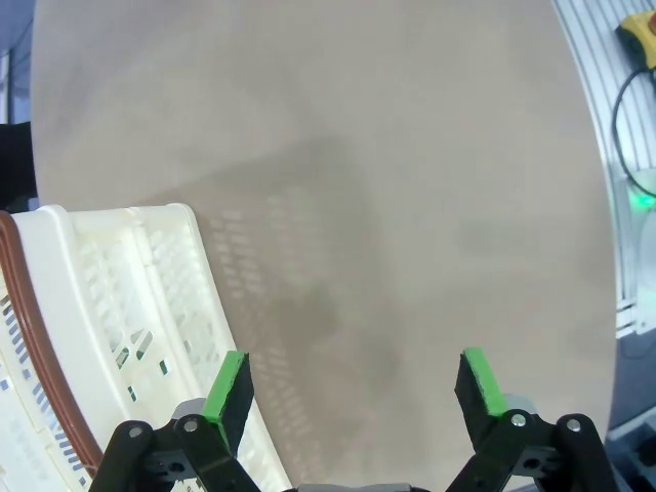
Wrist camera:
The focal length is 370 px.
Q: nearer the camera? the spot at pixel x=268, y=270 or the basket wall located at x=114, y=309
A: the basket wall located at x=114, y=309
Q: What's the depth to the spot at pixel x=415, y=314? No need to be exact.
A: 31 cm
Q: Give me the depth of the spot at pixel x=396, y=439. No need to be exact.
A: 33 cm
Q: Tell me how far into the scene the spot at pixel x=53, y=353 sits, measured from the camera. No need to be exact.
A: 13 cm
